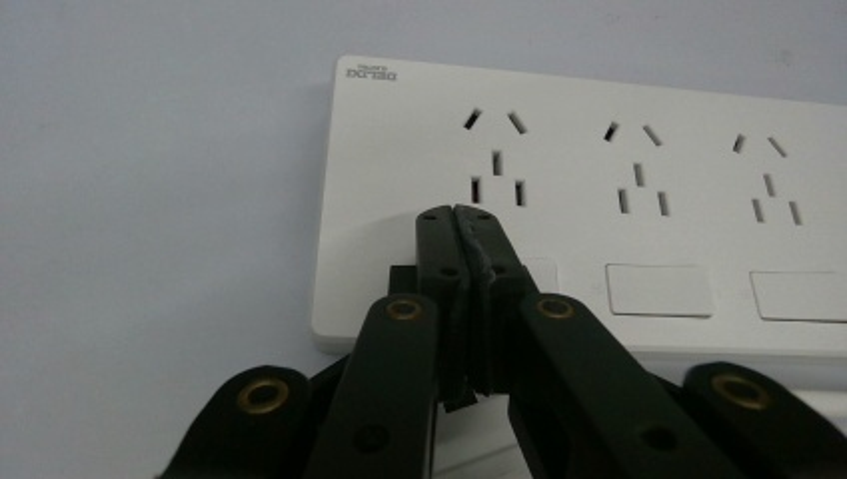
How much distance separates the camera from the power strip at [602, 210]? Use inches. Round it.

5 in.

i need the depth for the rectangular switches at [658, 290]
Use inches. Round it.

Looks like 5 in.

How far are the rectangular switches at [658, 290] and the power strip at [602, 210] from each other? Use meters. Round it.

The distance is about 0.03 m.

